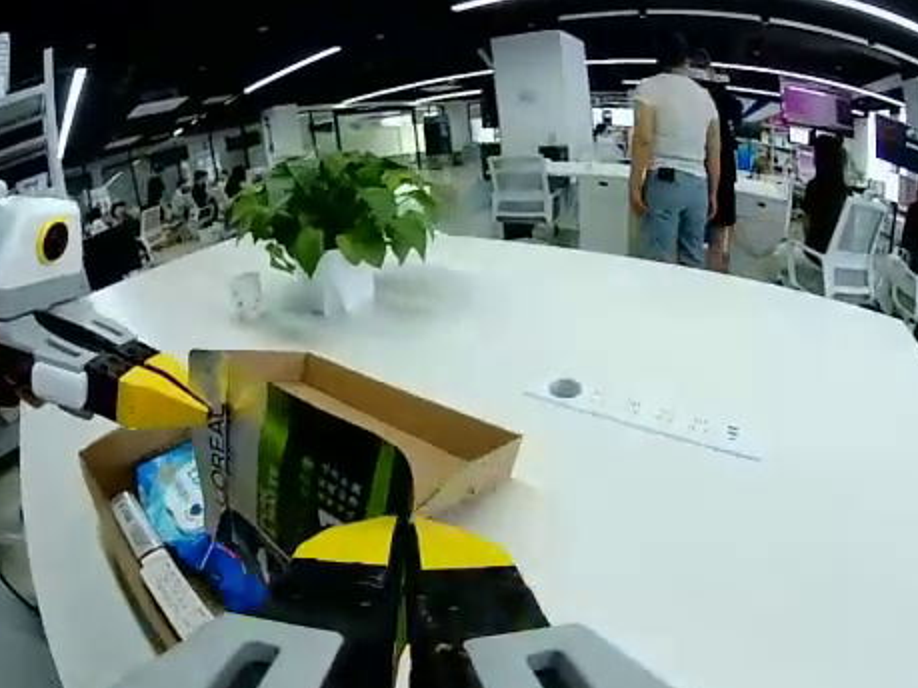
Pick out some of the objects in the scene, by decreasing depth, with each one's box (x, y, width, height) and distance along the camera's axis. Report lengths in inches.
white office chair: [488, 156, 68, 68], 123.6 in
white cup: [230, 272, 32, 50], 31.7 in
green potted plant: [230, 152, 210, 162], 26.4 in
white power socket strip: [526, 378, 238, 84], 16.2 in
brown cardboard box: [80, 352, 440, 298], 14.9 in
blue plastic package: [136, 442, 132, 170], 13.9 in

